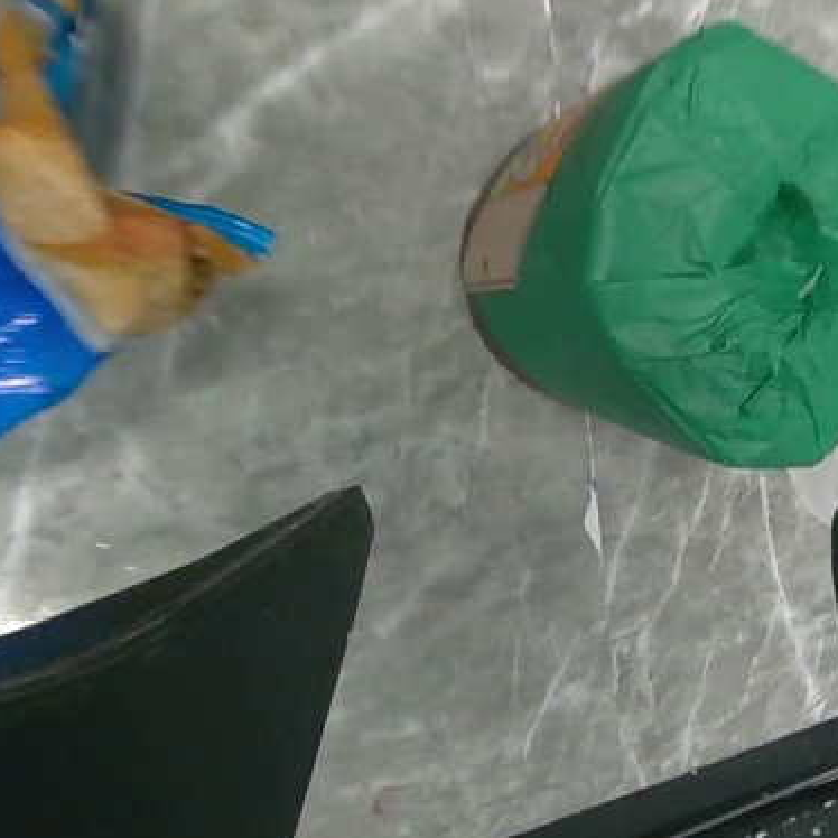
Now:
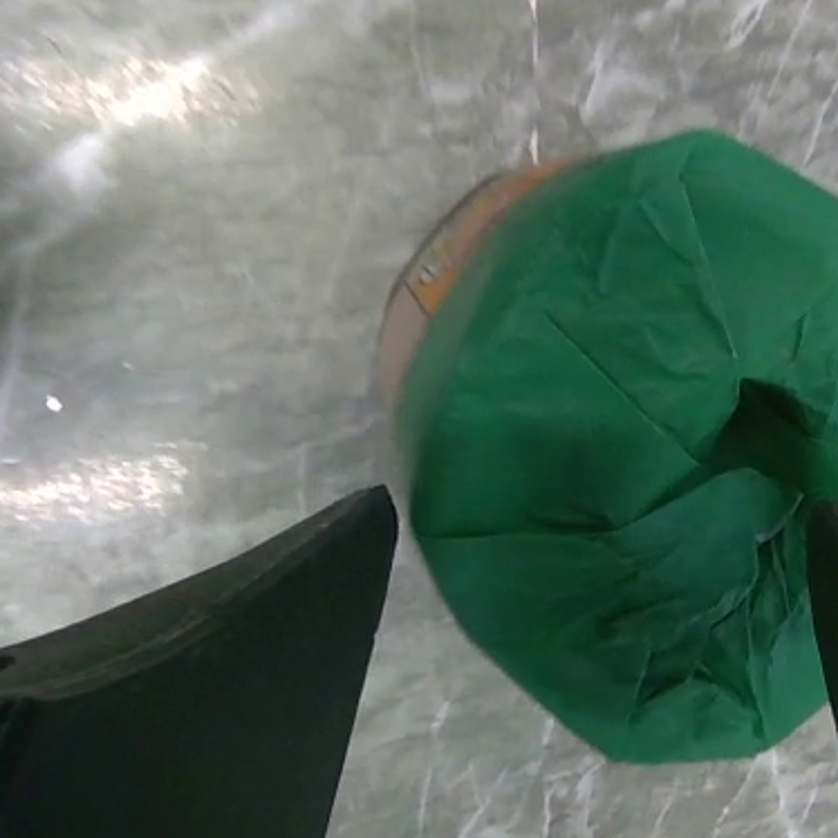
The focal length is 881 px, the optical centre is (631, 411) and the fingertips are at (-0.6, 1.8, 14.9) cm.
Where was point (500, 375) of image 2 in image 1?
[638, 166]
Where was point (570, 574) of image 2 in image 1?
[692, 303]
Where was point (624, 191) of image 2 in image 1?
[696, 54]
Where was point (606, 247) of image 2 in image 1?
[692, 84]
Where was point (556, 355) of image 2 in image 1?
[672, 152]
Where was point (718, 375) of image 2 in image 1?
[764, 171]
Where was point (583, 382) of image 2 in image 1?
[689, 170]
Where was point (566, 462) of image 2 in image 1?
[684, 224]
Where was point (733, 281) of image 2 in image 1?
[766, 111]
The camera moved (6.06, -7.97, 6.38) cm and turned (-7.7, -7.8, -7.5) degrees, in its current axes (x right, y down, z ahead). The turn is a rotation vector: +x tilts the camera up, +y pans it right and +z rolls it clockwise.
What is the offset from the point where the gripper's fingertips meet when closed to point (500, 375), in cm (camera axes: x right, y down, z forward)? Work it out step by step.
Same point in image 1: (638, 166)
Lens distortion: small
Without the rotation = (638, 166) rotated by (7.7, 7.8, 7.5) degrees = (804, 40)
Parallax in y = 40 − 375 = -335 px
Pixels from centre = 40 − 411 = -371 px
Depth = (focal length × move down − pixels from centre × move ahead) / parallax = (881 × (-7.97) − (-371) × 6.38) / (-335) = (-7021.57 − (-2366.98)) / (-335) = -4654.59 / (-335) = 13.9 cm
Right of the camera = (x − centre x) × depth / focal length = (500 − 631) × 13.9 / 881 = -2.1 cm
Down from the camera = (y − centre y) × depth / focal length = (375 − 411) × 13.9 / 881 = -0.6 cm
Offset = (right, down, depth) − fingertips = (-2.1, -0.6, 13.9) − (-0.6, 1.8, 14.9) = (-1.5, -2.4, -1.0) cm
If I closed now, would that point be between the fingertips? no
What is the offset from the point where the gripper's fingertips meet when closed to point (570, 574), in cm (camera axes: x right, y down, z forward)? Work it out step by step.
Same point in image 1: (692, 303)
Lens distortion: small
Without the rotation = (692, 303) rotated by (7.7, 7.8, 7.5) degrees = (840, 194)
Parallax in y = 194 − 574 = -380 px
Pixels from centre = 194 − 411 = -217 px
Depth = (focal length × move down − pixels from centre × move ahead) / parallax = (881 × (-7.97) − (-217) × 6.38) / (-380) = (-7021.57 − (-1384.46)) / (-380) = -5637.11 / (-380) = 14.8 cm
Right of the camera = (x − centre x) × depth / focal length = (570 − 631) × 14.8 / 881 = -1.0 cm
Down from the camera = (y − centre y) × depth / focal length = (574 − 411) × 14.8 / 881 = 2.7 cm
Offset = (right, down, depth) − fingertips = (-1.0, 2.7, 14.8) − (-0.6, 1.8, 14.9) = (-0.4, 0.9, -0.1) cm
If I closed now, would that point be between the fingertips? yes
